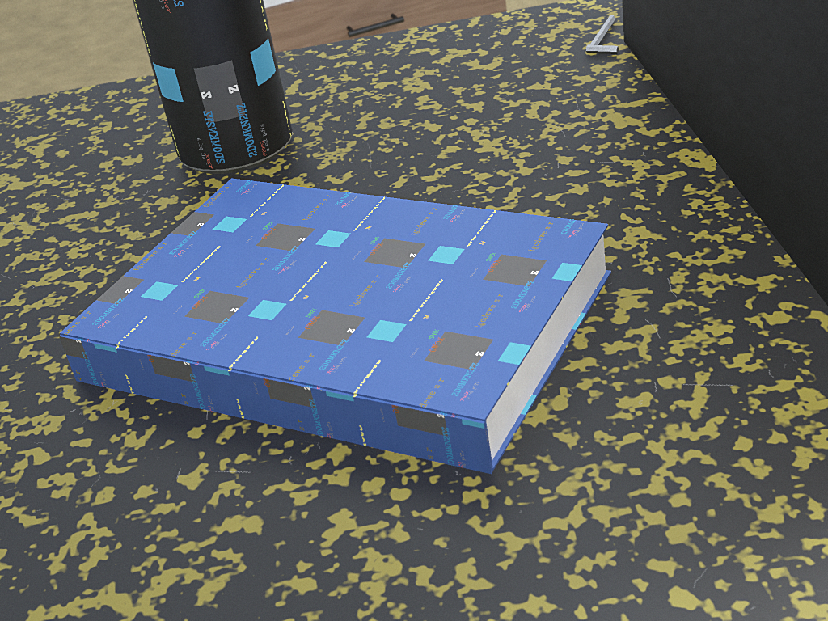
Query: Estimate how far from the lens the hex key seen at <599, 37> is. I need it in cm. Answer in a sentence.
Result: From where the picture was taken, the hex key seen at <599, 37> is about 73.4 cm away.
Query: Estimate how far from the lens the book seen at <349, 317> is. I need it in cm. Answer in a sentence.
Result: From where the picture was taken, the book seen at <349, 317> is about 49.1 cm away.
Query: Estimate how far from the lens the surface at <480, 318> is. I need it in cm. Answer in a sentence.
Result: From where the picture was taken, the surface at <480, 318> is about 47.7 cm away.
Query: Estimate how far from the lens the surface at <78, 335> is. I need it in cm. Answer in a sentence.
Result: From where the picture was taken, the surface at <78, 335> is about 50.9 cm away.
